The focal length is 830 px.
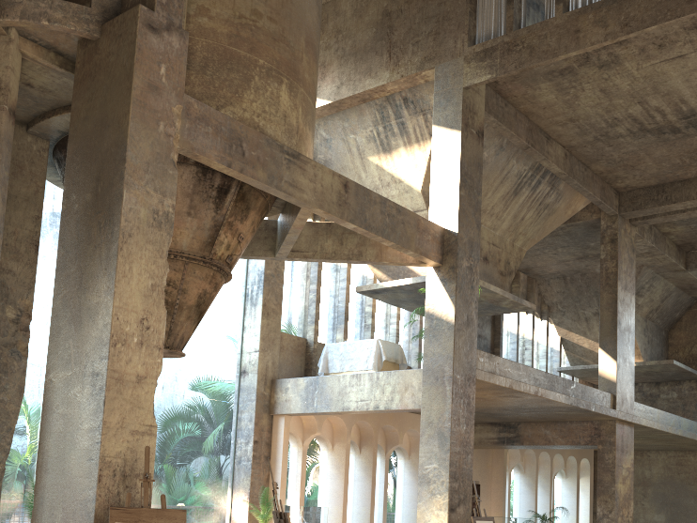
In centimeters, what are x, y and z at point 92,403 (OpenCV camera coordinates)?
(-242, 133, 773)

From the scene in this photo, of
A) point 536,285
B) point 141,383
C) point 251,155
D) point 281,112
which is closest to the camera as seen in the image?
point 141,383

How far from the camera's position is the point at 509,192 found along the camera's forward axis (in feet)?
60.4

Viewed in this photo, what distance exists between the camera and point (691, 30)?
45.3 feet

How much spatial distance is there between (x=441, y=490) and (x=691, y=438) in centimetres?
1246

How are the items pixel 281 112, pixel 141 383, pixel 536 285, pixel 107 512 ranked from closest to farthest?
pixel 107 512 → pixel 141 383 → pixel 281 112 → pixel 536 285

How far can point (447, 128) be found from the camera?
581 inches

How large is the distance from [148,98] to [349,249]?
6.03m

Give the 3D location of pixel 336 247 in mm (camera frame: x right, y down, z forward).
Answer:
(-197, -223, 14145)

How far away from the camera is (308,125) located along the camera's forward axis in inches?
485

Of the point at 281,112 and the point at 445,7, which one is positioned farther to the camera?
the point at 445,7

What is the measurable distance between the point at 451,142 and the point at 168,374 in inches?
1827

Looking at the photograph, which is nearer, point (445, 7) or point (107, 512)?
point (107, 512)

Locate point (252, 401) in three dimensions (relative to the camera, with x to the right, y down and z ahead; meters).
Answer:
(-1.92, 2.76, 16.20)

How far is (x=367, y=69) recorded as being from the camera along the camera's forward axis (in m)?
16.4

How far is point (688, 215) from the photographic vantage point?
20.0 metres

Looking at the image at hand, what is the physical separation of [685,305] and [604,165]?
34.4 feet

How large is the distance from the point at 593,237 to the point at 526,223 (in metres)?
3.35

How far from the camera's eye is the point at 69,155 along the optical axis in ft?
29.5

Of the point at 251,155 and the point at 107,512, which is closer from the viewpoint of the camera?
the point at 107,512

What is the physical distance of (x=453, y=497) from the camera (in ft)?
42.3

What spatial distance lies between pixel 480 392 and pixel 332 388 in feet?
9.31

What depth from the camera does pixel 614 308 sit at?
19.6 m
